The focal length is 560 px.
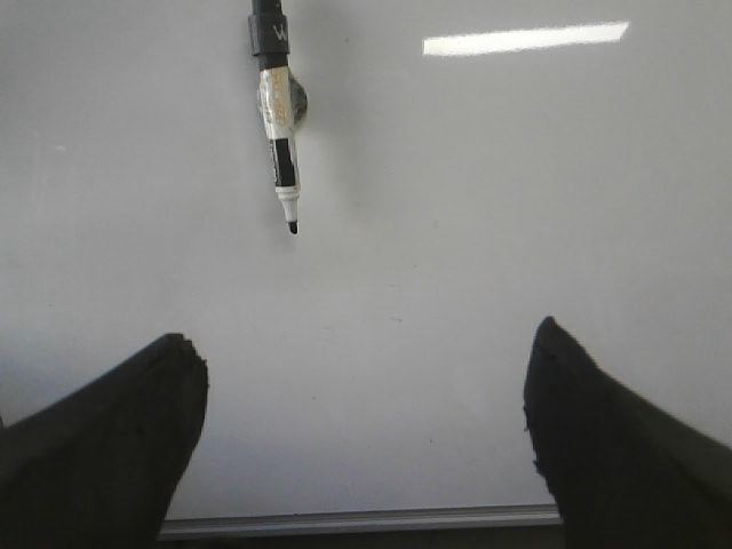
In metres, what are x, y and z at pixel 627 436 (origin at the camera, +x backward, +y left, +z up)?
(-0.076, -0.035, -0.025)

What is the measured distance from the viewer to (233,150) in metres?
0.352

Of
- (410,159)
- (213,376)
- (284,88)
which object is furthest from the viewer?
(213,376)

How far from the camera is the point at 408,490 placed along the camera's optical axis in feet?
1.373

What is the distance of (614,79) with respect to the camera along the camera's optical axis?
330 mm

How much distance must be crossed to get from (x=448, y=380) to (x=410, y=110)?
185 mm

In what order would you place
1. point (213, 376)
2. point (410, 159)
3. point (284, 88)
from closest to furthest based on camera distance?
point (284, 88)
point (410, 159)
point (213, 376)

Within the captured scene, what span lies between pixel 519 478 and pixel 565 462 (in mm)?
351

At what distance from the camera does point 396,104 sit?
1.115 feet

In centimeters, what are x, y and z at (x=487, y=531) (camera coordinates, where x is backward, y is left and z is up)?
(-42.6, -9.1, -21.2)

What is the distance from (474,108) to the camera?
0.338m

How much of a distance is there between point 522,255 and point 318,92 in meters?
0.164

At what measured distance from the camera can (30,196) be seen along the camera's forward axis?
365mm

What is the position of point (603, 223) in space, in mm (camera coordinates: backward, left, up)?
(-353, -148, 16)

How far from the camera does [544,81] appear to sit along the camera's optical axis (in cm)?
33.2

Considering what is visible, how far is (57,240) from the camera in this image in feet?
1.224

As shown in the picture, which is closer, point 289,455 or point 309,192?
point 309,192

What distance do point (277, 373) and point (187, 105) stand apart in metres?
0.188

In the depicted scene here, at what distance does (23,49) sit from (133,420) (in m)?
0.339

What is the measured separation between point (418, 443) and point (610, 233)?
0.196m

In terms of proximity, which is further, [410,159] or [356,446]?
[356,446]

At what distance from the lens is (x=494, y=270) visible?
36.5 cm

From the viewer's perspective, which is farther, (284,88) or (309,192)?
(309,192)
